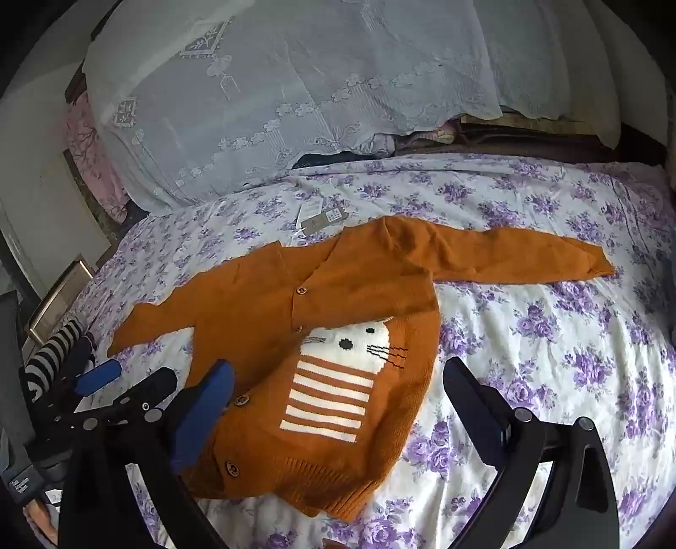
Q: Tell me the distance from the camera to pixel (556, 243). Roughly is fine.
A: 254mm
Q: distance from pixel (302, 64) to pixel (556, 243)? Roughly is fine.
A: 691mm
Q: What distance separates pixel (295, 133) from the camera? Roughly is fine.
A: 640mm
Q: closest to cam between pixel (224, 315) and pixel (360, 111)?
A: pixel (224, 315)
